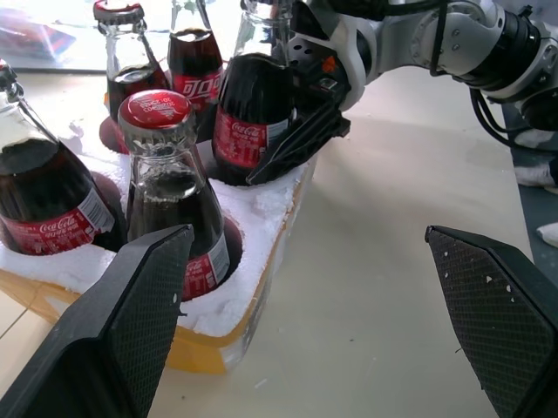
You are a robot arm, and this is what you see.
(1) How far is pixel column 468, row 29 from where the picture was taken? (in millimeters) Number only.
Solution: 248
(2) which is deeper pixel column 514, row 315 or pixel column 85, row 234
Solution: pixel column 85, row 234
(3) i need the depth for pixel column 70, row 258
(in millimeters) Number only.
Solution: 161
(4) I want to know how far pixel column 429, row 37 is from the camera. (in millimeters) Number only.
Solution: 252
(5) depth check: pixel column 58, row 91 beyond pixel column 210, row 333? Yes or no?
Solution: Yes.
